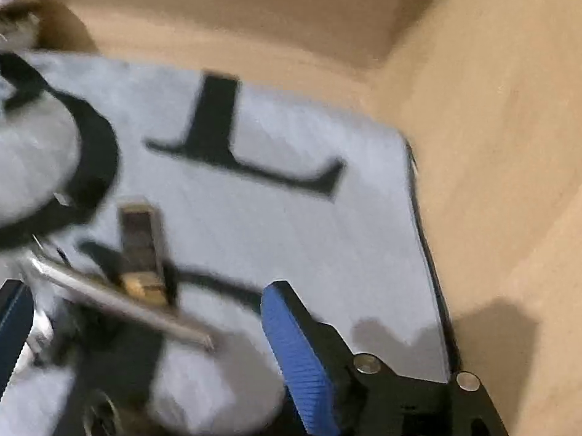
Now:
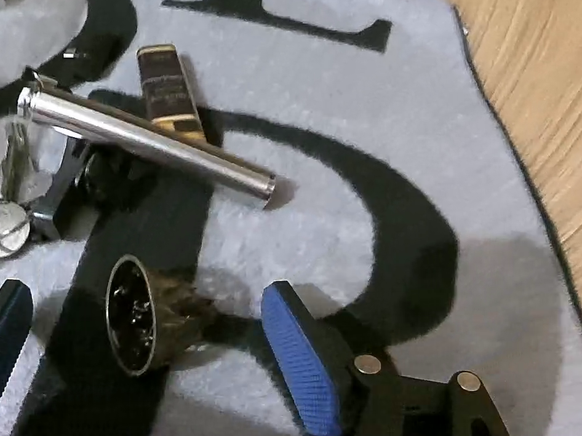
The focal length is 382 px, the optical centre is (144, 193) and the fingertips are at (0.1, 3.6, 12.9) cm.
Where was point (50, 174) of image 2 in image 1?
[45, 313]
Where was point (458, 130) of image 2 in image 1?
[388, 277]
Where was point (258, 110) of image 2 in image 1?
[212, 265]
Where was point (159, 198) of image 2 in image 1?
[126, 343]
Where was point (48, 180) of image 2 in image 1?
[43, 318]
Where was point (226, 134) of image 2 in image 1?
[183, 288]
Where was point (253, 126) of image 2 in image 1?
[206, 281]
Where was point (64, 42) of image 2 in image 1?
[57, 180]
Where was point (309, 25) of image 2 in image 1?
[271, 171]
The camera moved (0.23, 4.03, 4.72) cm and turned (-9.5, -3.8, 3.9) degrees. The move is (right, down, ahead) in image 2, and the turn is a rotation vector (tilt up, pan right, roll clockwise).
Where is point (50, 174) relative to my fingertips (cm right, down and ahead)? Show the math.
In image 1: (45, 313)
Lens distortion: too large to triangulate
Depth by eye ≈ 14.7 cm
Right of the camera = (x - centre x) × depth / focal length = (50 - 144) × 14.7 / 382 = -3.6 cm
Down from the camera = (y - centre y) × depth / focal length = (174 - 193) × 14.7 / 382 = -0.7 cm
From the fingertips = (right, down, depth) - fingertips = (-3.6, -0.7, 14.7) - (0.1, 3.6, 12.9) = (-3.7, -4.3, 1.8) cm
Would closing now pinch that exact spot? no
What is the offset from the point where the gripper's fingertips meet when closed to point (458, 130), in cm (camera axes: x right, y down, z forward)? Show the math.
In image 1: (388, 277)
Lens distortion: too large to triangulate
Depth by eye ≈ 15.3 cm
Right of the camera ≈ 17.0 cm
Down from the camera ≈ -3.4 cm
From the fingertips = (right, down, depth) - fingertips = (17.0, -3.4, 15.3) - (0.1, 3.6, 12.9) = (16.9, -7.0, 2.4) cm
Would closing now pinch that exact spot? no
